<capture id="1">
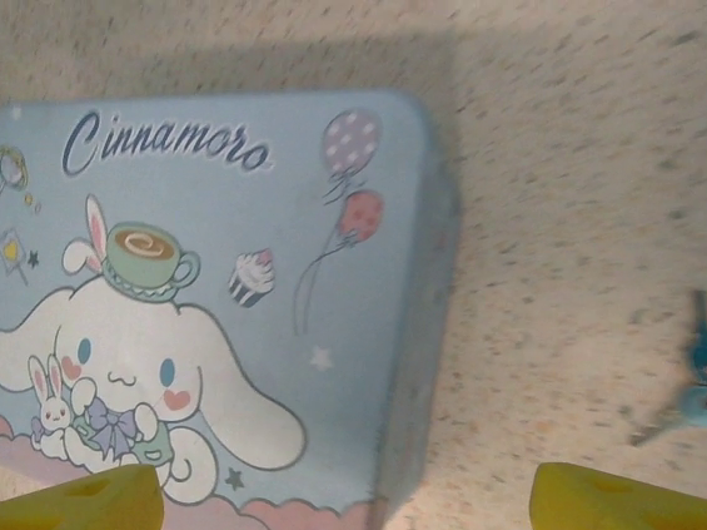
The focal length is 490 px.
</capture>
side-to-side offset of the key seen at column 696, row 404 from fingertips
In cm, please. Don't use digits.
eleven centimetres to the right

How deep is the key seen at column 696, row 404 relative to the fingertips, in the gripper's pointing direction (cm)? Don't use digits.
six centimetres

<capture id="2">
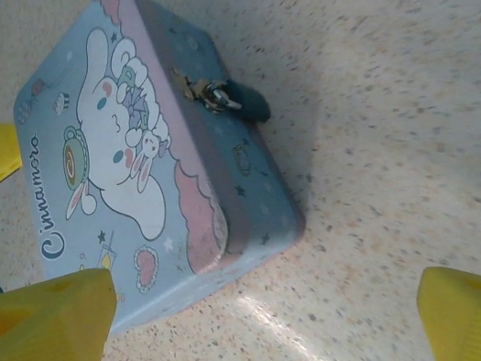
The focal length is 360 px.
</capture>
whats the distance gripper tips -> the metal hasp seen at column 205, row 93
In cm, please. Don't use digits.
twelve centimetres

